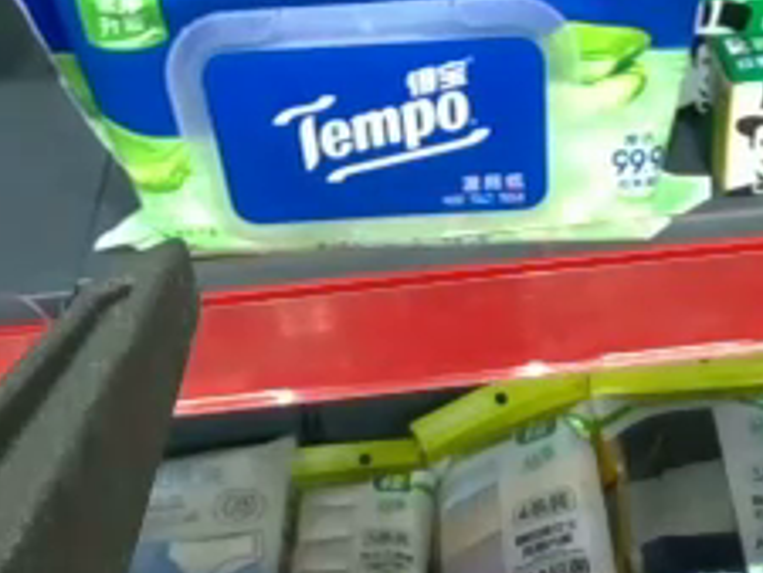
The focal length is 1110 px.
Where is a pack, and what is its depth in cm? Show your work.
Location: (374, 66)
Opposite edges: (64, 81), (690, 46)
Span in pixels = sqrt((690 - 64)^2 + (81 - 46)^2) = 627 px
Real span: about 19.0 cm
Depth = focal length * real span / span in pixels = 1110 * 19.0 / 627 = 33.6 cm
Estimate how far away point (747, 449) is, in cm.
71.8
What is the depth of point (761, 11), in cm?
42.2
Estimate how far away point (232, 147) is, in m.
0.334
